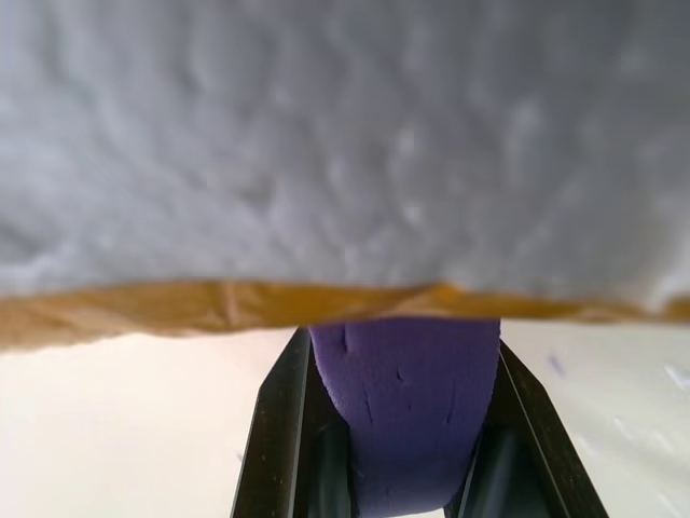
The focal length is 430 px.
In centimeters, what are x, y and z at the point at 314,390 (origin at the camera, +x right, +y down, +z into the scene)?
(-0.5, 1.9, 6.3)

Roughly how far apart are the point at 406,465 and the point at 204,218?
4.9 centimetres

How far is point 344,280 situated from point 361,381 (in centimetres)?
1.8

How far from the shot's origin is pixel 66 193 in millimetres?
38

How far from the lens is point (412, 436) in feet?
0.20

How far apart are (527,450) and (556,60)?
52 millimetres

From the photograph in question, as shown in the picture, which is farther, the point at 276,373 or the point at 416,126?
the point at 276,373

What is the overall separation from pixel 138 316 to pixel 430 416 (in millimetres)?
42

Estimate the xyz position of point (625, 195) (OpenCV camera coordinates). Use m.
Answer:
(0.025, -0.006, 0.038)

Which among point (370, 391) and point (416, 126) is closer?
point (416, 126)

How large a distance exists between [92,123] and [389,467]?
0.194 feet

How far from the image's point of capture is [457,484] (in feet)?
0.22

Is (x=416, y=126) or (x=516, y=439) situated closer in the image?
(x=416, y=126)

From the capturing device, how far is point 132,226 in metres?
0.04

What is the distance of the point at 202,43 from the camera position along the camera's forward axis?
3.3 centimetres

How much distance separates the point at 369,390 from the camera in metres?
0.06

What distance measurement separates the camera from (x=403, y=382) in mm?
60

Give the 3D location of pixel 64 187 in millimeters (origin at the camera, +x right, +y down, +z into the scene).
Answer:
(-25, -7, 37)

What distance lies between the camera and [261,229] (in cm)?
4.2

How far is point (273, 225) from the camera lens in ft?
0.14
